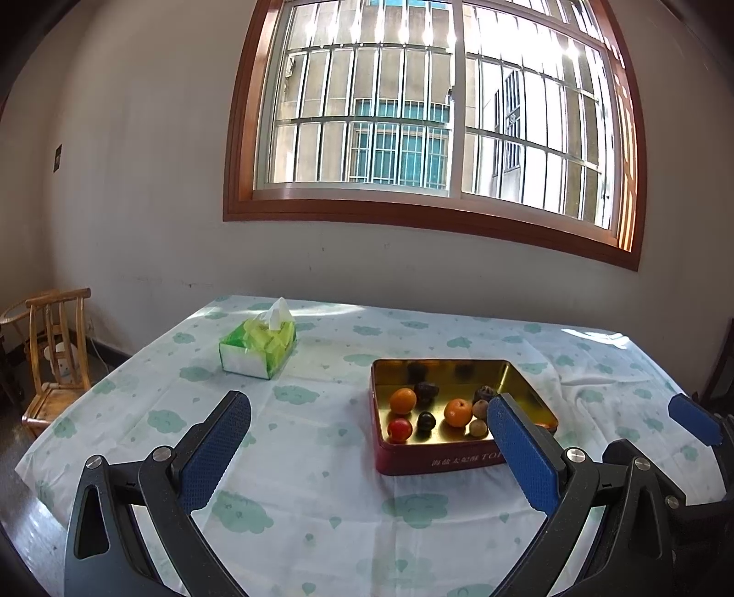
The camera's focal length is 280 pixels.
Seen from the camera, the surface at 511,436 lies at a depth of 8.4 centimeters.
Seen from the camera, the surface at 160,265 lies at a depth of 93.2 centimeters.
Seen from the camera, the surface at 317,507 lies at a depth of 22.7 centimeters.
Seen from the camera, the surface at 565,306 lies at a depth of 79.5 centimeters.
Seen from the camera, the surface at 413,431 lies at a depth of 34.2 centimeters.
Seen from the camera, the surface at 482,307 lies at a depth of 83.6 centimeters.
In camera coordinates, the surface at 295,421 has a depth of 34.5 centimeters.
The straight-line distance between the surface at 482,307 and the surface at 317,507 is 76.1 centimeters.
